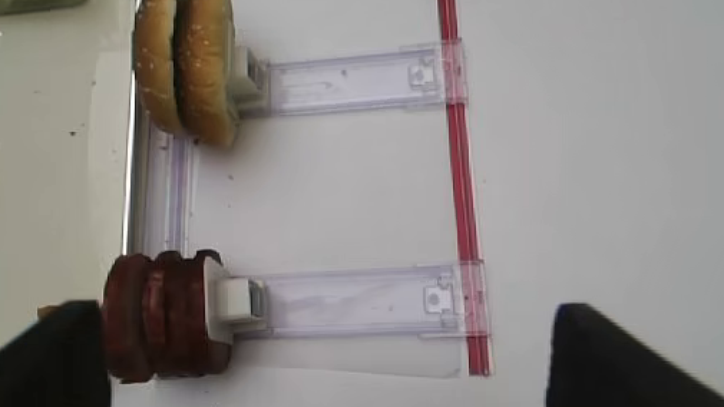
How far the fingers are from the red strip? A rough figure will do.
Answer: 29 centimetres
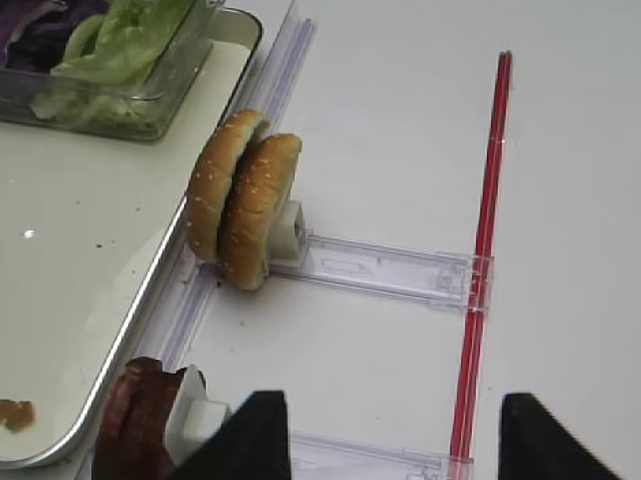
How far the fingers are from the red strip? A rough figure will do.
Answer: 25 centimetres
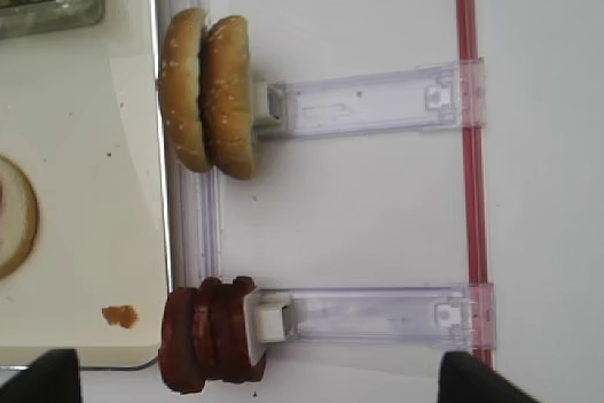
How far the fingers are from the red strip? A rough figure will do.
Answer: 24 centimetres
